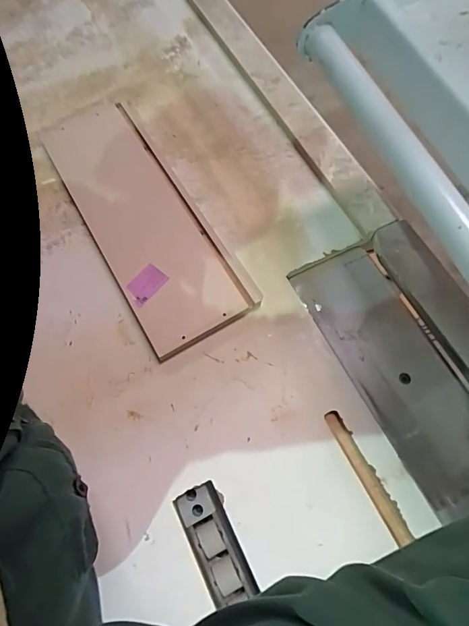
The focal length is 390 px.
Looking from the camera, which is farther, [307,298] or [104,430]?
[307,298]

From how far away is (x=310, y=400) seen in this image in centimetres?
51.6

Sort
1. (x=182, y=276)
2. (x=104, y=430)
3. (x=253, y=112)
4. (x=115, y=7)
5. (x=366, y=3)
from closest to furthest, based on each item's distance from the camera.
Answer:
(x=366, y=3) < (x=104, y=430) < (x=182, y=276) < (x=253, y=112) < (x=115, y=7)

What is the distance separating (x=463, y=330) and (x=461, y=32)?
34.6cm

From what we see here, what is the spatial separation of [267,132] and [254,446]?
51.6 centimetres

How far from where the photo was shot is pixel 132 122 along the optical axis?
0.672 meters

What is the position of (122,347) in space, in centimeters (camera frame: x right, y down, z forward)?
(-15.4, 4.8, 53.6)

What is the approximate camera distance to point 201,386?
1.713 feet

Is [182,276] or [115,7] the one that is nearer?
[182,276]

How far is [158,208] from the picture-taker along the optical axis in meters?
0.605

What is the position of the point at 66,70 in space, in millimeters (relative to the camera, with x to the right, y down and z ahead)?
(-317, -457, 736)

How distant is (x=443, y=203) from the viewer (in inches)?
12.47

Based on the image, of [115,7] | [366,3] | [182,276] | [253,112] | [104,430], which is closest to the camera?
[366,3]

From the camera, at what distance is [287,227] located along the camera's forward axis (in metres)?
0.604

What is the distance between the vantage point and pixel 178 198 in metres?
0.615

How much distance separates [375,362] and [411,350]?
53 mm

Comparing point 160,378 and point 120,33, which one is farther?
point 120,33

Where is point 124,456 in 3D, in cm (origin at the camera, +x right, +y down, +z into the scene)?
(-13.8, 17.9, 48.7)

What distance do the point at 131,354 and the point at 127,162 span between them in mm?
321

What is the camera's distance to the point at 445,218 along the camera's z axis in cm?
31.6

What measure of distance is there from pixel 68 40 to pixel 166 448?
0.784 meters

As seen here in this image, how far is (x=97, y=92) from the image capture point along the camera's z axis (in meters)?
0.717

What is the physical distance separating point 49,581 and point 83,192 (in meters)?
0.542
